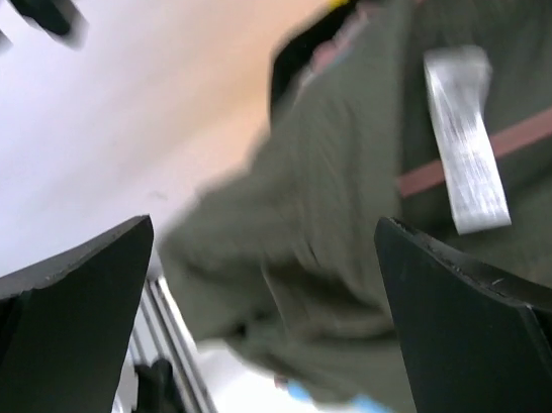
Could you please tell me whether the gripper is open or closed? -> It is open.
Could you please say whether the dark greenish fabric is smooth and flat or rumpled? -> Rumpled, with folds.
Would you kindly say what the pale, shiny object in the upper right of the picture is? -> It is a whitish-silver strip that looks like a label or tag, lying over dark greenish fabric.
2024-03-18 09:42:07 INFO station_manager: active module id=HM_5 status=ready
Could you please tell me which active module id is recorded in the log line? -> The active module id recorded is HM_5.
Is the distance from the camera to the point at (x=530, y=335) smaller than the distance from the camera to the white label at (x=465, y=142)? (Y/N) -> Y
